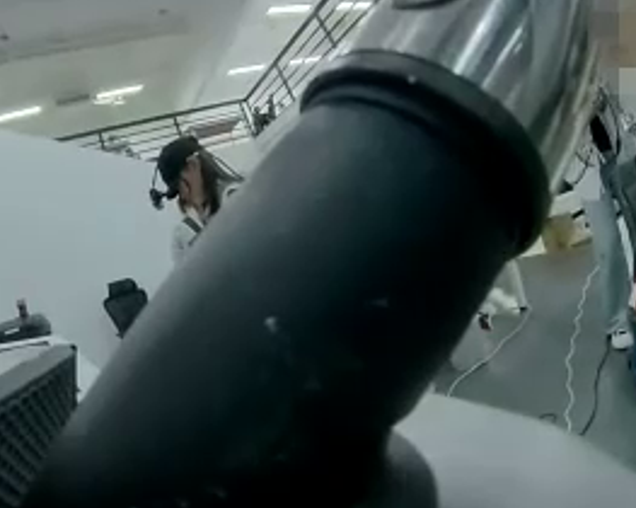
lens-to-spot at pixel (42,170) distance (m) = 3.30
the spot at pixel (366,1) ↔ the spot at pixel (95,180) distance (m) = 4.25
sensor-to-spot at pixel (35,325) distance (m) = 2.70
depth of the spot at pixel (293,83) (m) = 6.15
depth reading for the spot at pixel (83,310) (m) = 3.44
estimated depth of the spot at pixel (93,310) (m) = 3.50
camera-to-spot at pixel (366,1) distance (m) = 4.40
